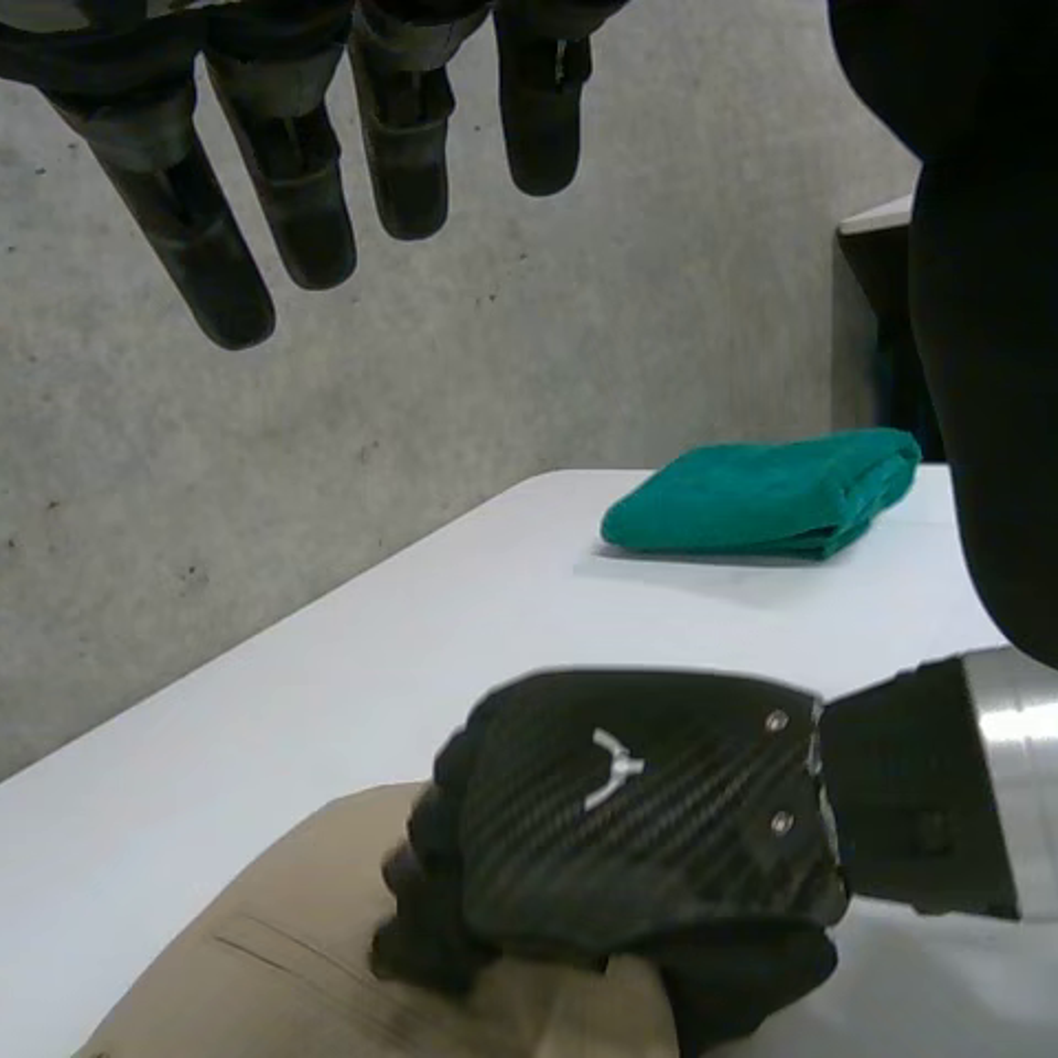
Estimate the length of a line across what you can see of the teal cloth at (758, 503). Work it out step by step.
Physical size ≈ 23.7 cm
Edges: (605, 520), (908, 487)
Size in pixels = √((908 - 605)² + (520 - 487)²) = 305 px
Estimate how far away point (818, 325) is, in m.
1.652
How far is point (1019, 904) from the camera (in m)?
0.198
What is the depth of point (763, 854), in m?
0.204
